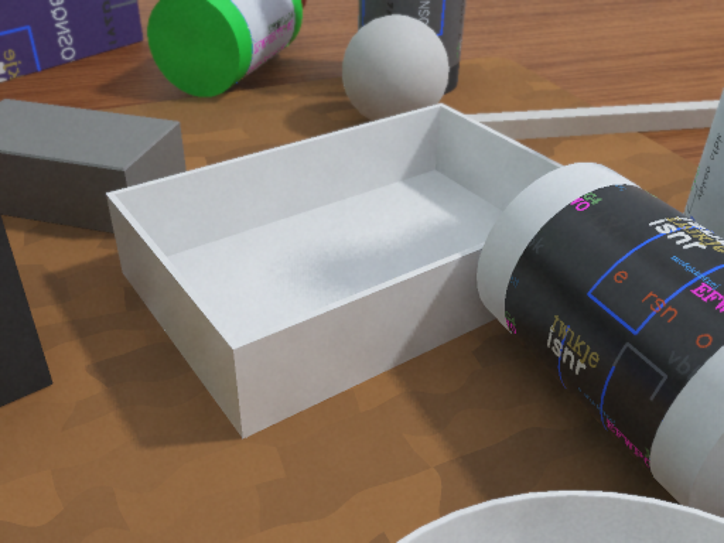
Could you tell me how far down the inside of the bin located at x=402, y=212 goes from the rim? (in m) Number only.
0.031
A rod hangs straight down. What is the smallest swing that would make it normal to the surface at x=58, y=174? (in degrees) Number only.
90
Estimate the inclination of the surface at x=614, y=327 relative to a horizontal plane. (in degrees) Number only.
60
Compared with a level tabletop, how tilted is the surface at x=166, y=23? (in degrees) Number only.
90
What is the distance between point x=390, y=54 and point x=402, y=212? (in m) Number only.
0.086
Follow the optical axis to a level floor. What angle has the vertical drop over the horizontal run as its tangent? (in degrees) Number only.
35
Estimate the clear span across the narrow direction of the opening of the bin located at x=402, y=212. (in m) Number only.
0.091
